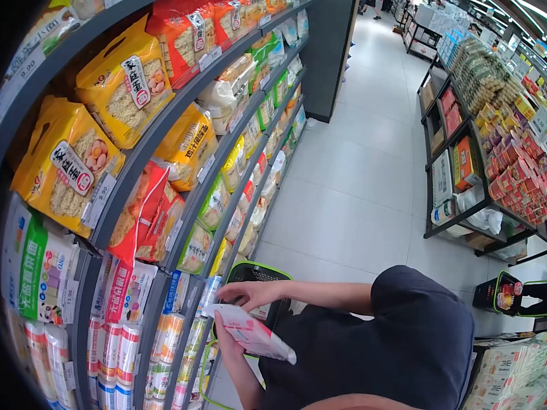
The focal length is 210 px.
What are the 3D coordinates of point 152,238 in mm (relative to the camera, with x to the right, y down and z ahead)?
(-322, 88, 479)

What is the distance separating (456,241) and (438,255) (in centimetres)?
22.8

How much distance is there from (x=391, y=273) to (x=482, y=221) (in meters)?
1.401

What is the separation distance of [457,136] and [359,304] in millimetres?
1837

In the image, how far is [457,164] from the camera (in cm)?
120.5

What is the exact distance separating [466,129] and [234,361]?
82.37 inches

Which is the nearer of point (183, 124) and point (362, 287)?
point (362, 287)

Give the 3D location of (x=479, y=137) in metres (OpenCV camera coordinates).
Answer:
(1.546, -0.527, 0.944)

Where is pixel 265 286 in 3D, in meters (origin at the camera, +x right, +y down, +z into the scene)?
(-0.022, 0.181, 0.441)

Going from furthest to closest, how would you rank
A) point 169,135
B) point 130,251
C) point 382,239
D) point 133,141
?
point 382,239, point 169,135, point 130,251, point 133,141

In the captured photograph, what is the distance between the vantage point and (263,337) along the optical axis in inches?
13.58

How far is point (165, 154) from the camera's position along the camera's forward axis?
1.716 feet

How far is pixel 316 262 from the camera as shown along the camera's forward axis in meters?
1.648

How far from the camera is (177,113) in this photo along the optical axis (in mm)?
409

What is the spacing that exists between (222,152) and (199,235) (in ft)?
1.072

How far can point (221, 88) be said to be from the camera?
1.735ft

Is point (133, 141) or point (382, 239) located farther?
point (382, 239)

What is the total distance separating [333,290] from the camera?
41.2cm

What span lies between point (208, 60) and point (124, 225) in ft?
1.479

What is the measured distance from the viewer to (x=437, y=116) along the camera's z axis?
1781 millimetres

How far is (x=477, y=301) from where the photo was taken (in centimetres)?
115.8

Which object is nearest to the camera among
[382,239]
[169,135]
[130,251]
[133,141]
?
[133,141]
